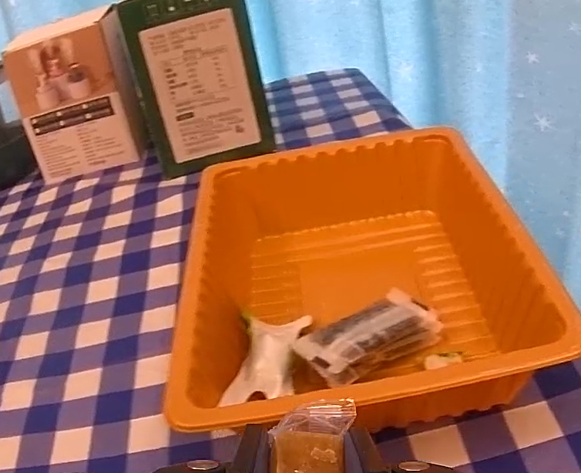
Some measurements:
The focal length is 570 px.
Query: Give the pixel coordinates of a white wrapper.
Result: x=269, y=363
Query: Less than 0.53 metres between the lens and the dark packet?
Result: yes
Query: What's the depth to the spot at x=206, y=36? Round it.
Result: 0.55 metres, roughly.
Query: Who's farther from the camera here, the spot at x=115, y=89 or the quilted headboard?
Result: I can't answer that: there isn't a quilted headboard in the photo.
